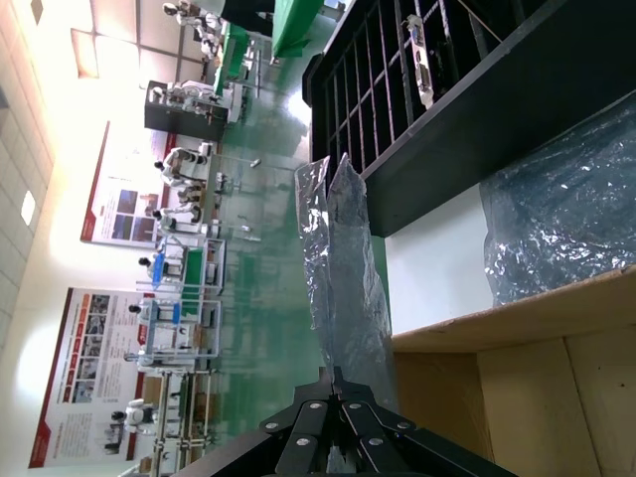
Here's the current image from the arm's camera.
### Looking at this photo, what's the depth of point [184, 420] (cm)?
541.8 cm.

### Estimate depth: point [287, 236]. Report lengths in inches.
145.1 in.

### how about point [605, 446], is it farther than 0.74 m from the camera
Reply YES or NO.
NO.

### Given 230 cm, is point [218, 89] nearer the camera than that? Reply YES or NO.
NO.

